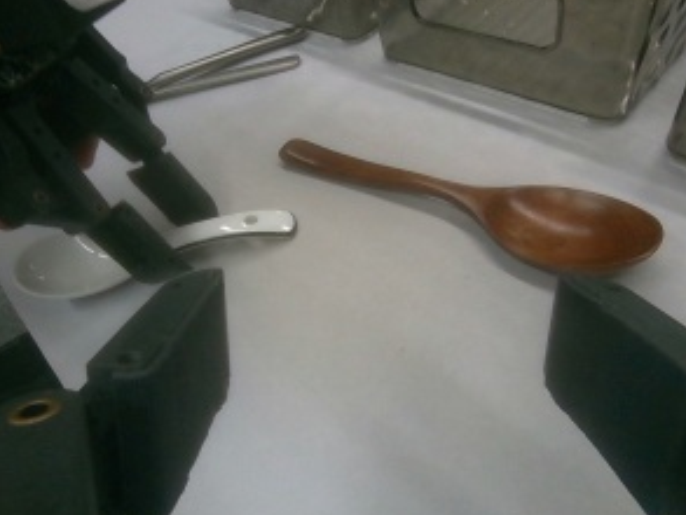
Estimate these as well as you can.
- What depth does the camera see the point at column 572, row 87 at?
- 24.0 cm
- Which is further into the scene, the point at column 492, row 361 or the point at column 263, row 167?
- The point at column 263, row 167
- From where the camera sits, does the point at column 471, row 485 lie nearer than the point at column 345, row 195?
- Yes
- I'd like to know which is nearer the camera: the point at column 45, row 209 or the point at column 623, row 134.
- The point at column 45, row 209
